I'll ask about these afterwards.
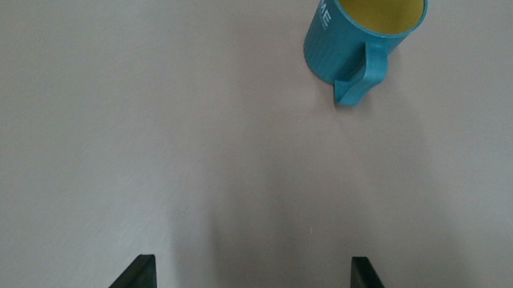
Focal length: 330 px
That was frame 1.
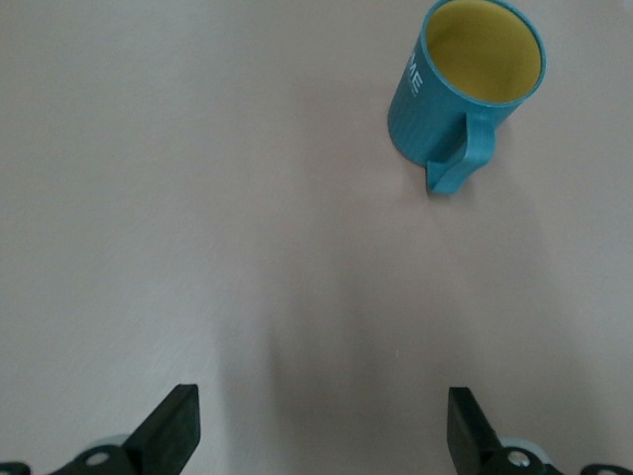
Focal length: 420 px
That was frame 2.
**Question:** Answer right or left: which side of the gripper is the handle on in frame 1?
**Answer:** right

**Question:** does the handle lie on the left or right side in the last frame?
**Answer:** right

